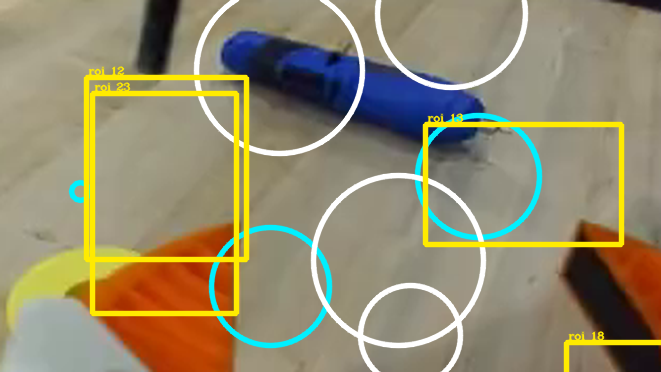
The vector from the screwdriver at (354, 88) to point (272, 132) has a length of seven centimetres.
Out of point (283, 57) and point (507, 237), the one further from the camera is point (283, 57).
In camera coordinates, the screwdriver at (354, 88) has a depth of fifty-seven centimetres.
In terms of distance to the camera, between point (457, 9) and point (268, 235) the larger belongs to point (457, 9).
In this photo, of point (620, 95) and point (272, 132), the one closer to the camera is point (272, 132).
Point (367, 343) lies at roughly forty centimetres from the camera.
